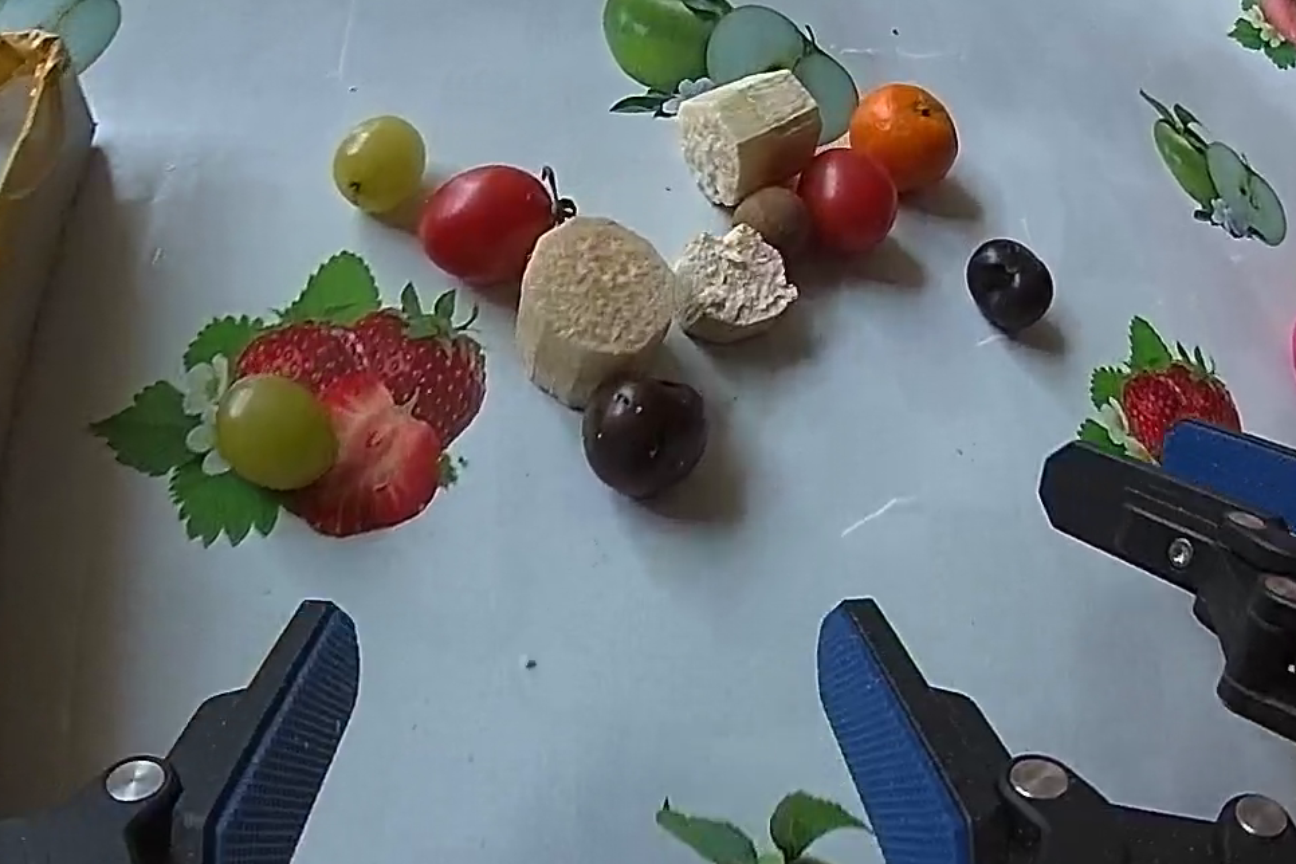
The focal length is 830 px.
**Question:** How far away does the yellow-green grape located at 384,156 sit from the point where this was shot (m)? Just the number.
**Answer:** 0.201

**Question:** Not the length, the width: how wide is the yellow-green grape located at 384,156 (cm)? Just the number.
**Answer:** 2.5

